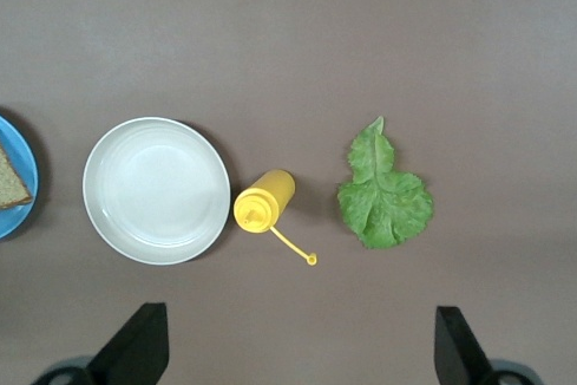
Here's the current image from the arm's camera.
In the left-right direction, how far is the yellow squeeze bottle from the fingers (centimeters)? Just the number. Use signs: + is right. Answer: -6.2
Side of the leaf with respect to the end effector: left or right? Answer: right
Estimate how much forward motion is left before the fingertips draw level with the leaf. Answer in centimeters. Just the number. Answer: 42.2
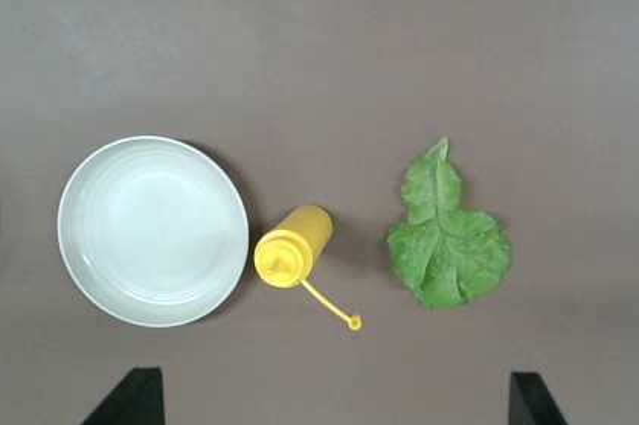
In the left-right direction, how far is the green lettuce leaf from the fingers (centimeters)? Just the number. Use signs: + is right. Answer: +8.3
Estimate how much forward motion is left before the fingertips draw level with the green lettuce leaf. Answer in centimeters. Just the number. Answer: 42.0
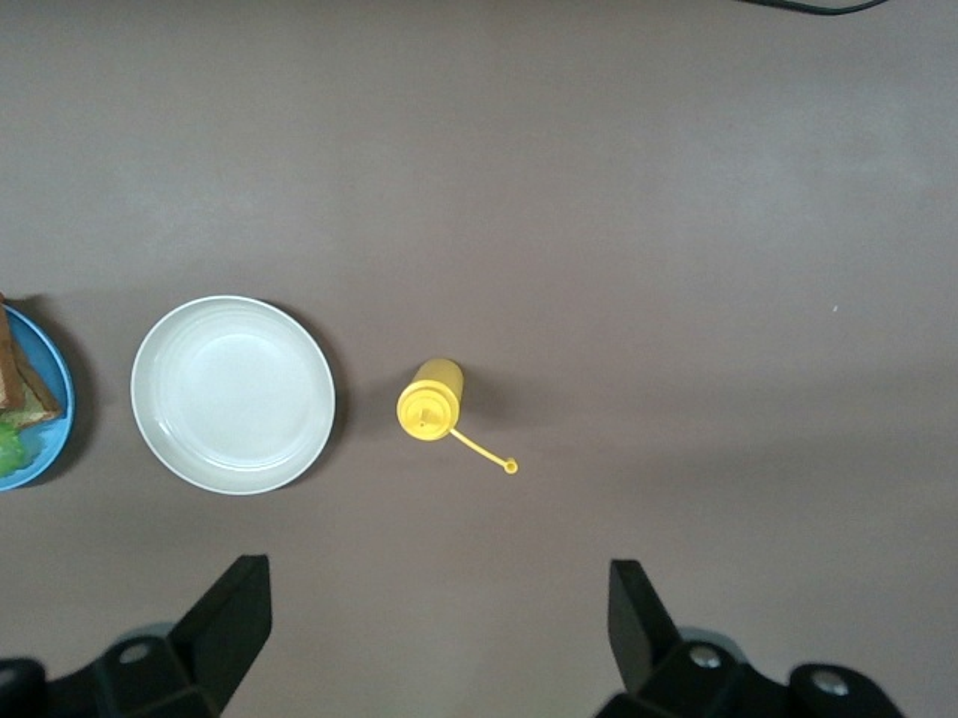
In the left-right direction, how far is the yellow squeeze bottle from the fingers (centimeters)? Just the number. Count right as positive. Answer: -2.9
Estimate how much forward motion is left before the fingertips draw level with the yellow squeeze bottle. Answer in centimeters. Just the number. Answer: 27.8
